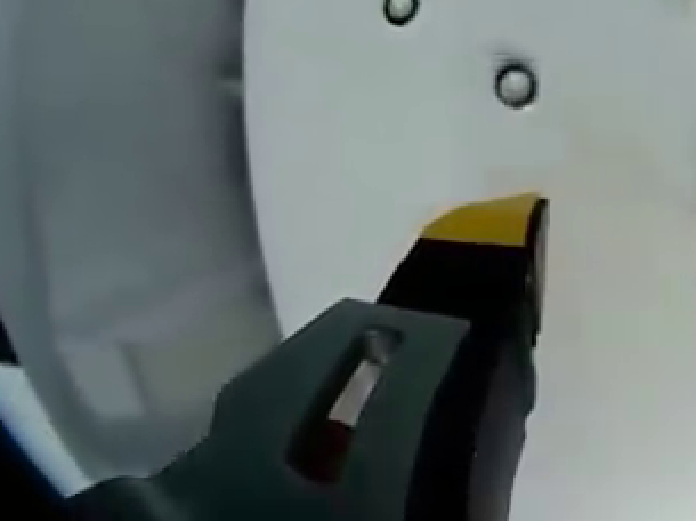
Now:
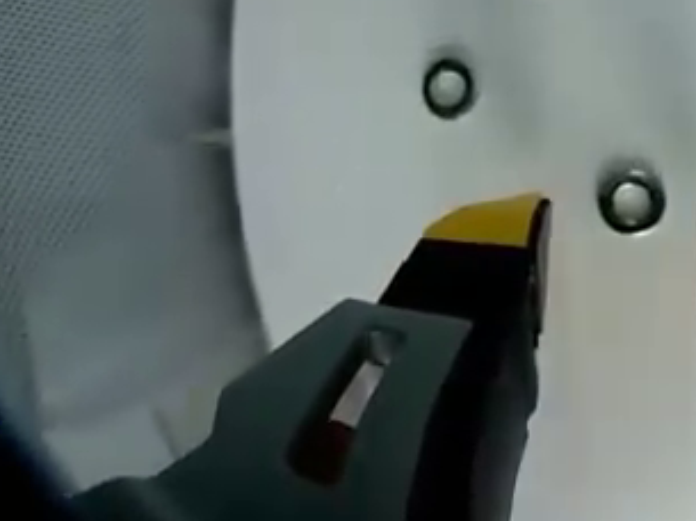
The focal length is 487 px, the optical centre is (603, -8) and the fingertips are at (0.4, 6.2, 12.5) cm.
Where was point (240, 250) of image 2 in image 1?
[246, 194]
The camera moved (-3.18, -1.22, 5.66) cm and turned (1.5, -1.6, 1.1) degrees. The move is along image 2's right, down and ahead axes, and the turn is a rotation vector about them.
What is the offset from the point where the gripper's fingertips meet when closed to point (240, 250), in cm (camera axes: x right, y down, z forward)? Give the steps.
Match in image 1: (246, 194)
Lens distortion: too large to triangulate
Depth by eye ≈ 13.3 cm
Right of the camera ≈ -14.5 cm
Down from the camera ≈ 10.3 cm
From the fingertips = (right, down, depth) - fingertips = (-14.5, 10.3, 13.3) - (0.4, 6.2, 12.5) = (-14.9, 4.1, 0.8) cm
Is that point where the fingertips would close? no
